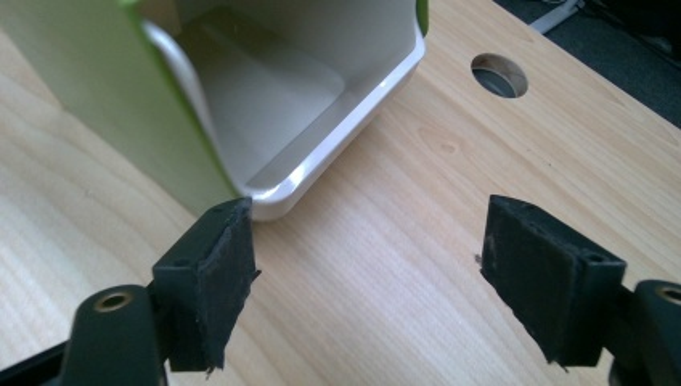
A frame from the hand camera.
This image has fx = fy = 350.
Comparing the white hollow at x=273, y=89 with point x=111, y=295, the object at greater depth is the white hollow at x=273, y=89.
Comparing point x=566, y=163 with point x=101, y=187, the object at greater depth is point x=566, y=163.
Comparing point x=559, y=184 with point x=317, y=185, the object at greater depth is point x=559, y=184.
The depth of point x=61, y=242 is 17.4 cm.
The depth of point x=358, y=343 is 17.5 cm.
